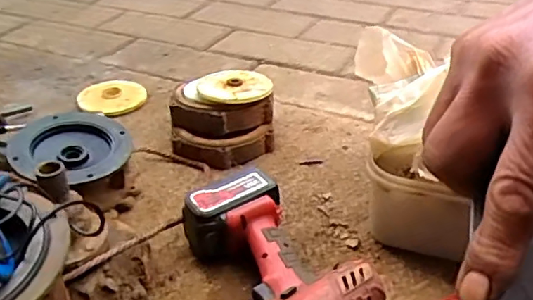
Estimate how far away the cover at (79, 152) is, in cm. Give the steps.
Opposite edges: (7, 160), (131, 138)
Real size ≈ 15.8 cm
Size in pixels = √((131 − 7)² + (160 − 138)²) = 126 px
Focal length ≈ 540 px
Distance from the camera = focal length × real size ÷ size in pixels = 540 × 15.8 ÷ 126 = 67.7 cm
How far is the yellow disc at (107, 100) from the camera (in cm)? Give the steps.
Opposite edges: (76, 102), (147, 93)
Real size ≈ 12.3 cm
Size in pixels = √((147 − 76)² + (102 − 93)²) = 72 px
Distance from the camera = focal length × real size ÷ size in pixels = 540 × 12.3 ÷ 72 = 92.2 cm
